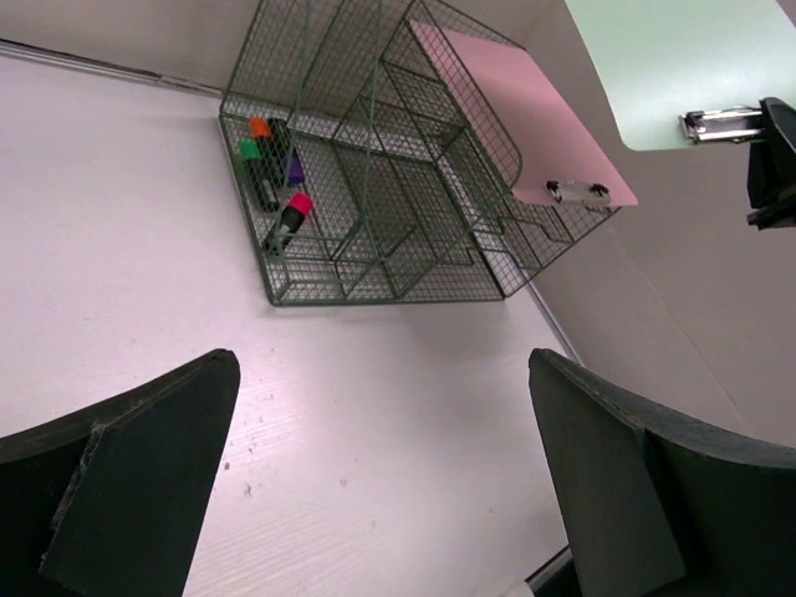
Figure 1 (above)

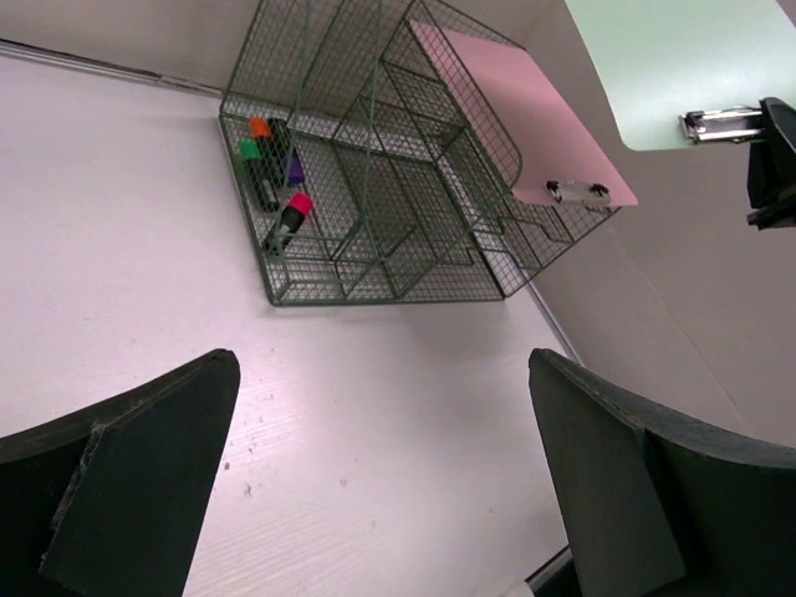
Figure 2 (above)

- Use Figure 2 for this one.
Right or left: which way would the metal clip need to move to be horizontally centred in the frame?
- left
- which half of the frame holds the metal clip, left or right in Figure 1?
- right
